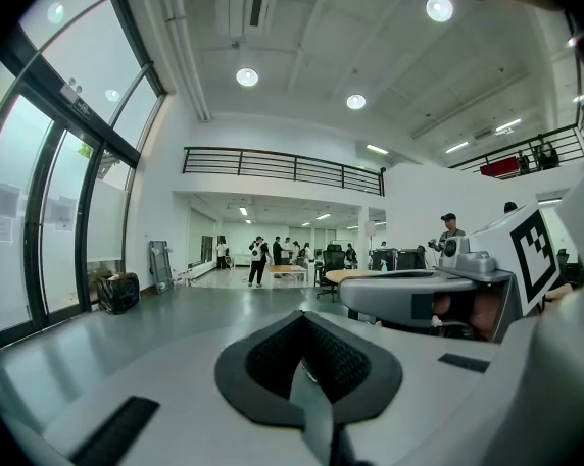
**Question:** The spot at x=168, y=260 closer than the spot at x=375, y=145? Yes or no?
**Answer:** yes

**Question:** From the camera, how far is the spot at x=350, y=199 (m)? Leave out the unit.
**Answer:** 4.42

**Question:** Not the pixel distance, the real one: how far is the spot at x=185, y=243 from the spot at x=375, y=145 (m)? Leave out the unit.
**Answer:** 7.48

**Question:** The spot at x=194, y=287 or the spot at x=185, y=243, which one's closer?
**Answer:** spot at x=194, y=287

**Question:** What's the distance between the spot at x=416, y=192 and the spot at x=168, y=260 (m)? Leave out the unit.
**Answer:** 6.64

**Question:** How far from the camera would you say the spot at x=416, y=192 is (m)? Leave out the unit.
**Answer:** 3.41

